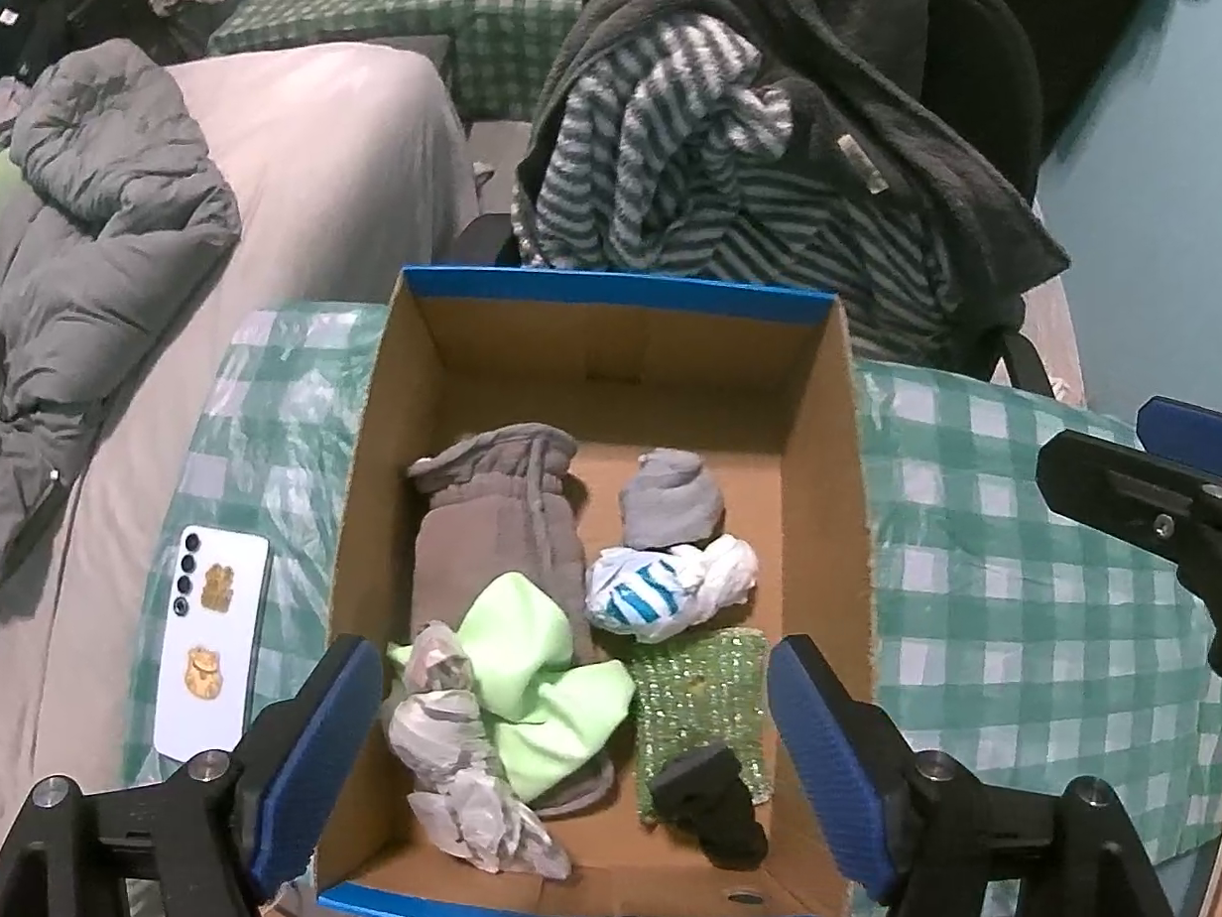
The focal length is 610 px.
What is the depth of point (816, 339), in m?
0.30
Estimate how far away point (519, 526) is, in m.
0.30
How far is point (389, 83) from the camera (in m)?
0.88
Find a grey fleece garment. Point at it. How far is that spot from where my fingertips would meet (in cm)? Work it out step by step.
Where the fingertips would meet: at (570, 636), depth ~ 13.1 cm
Grey fleece garment: at (501, 525), depth ~ 30.1 cm
Forward = object depth - fingertip depth = 30.1 - 13.1 = 17.0 cm
Right of the fingertips ~ -3.5 cm
Down from the fingertips ~ -1.1 cm
Total distance = sqrt(forward**2 + right**2 + down**2) = sqrt(17.0**2 + (-3.5)**2 + (-1.1)**2) = 17.4 cm
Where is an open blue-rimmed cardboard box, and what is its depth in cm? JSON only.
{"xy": [858, 505], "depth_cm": 24.9}
